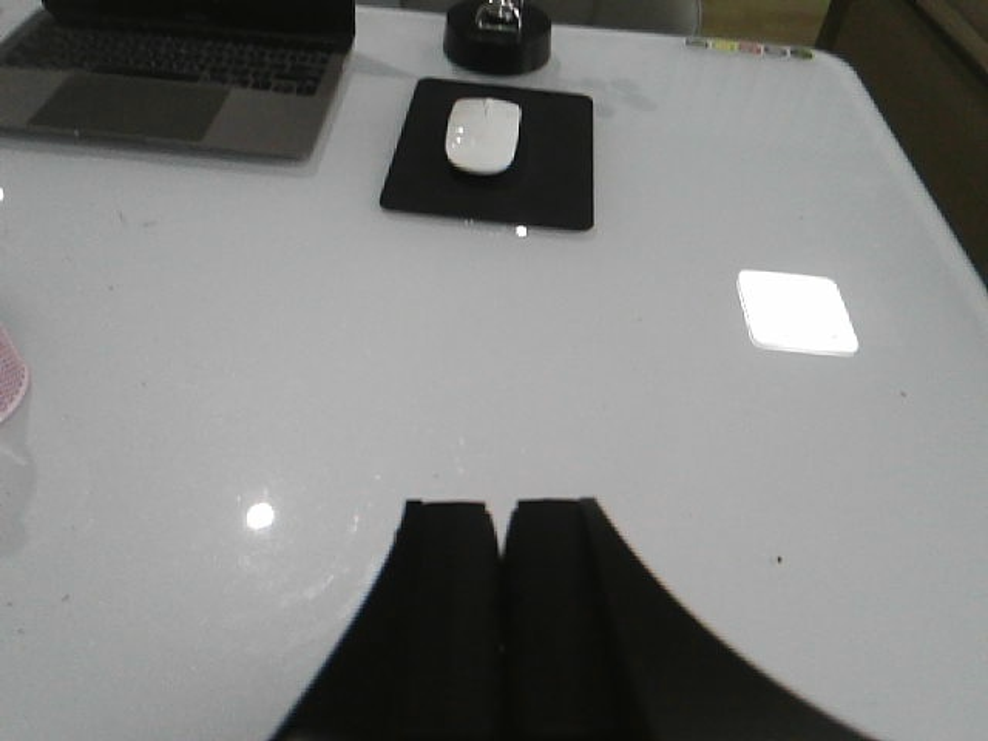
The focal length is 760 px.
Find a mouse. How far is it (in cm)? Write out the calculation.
Location: (482, 130)
Edge pixels: (446, 130), (516, 140)
Apparent span = √((516 - 446)² + (140 - 130)²) = 71 px
True span ≈ 5.8 cm
Depth = focal length × true span / apparent span = 760 × 5.8 / 71 = 62.1 cm
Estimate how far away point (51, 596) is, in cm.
35.0
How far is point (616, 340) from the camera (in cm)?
49.3
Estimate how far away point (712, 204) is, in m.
0.609
